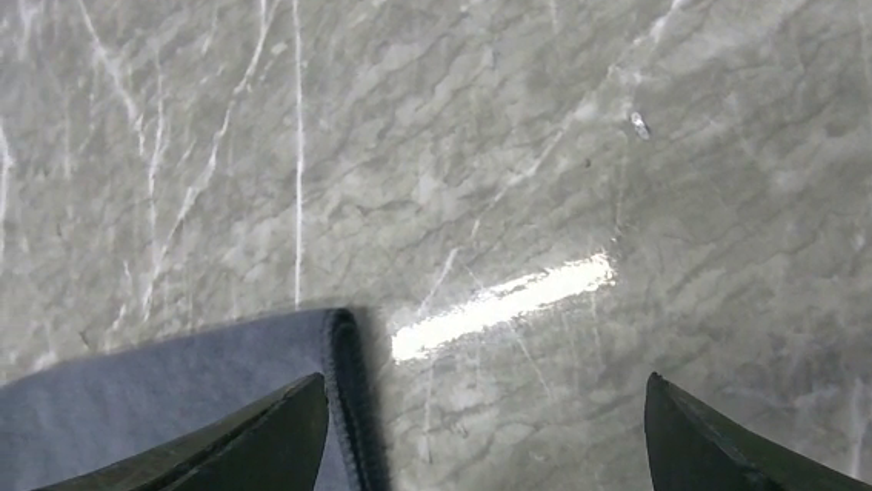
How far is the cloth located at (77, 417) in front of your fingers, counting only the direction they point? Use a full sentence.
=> Measured along the approach axis, the fingertips are short of the cloth located at (77, 417) by 0.092 m.
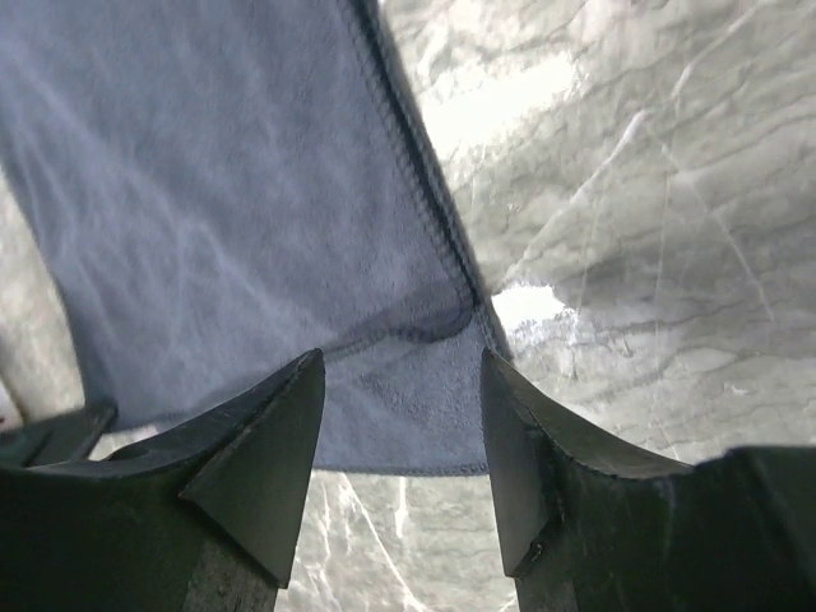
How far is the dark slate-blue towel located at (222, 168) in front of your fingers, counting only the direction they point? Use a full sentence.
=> Measured along the approach axis, the fingertips are short of the dark slate-blue towel located at (222, 168) by 0.110 m.
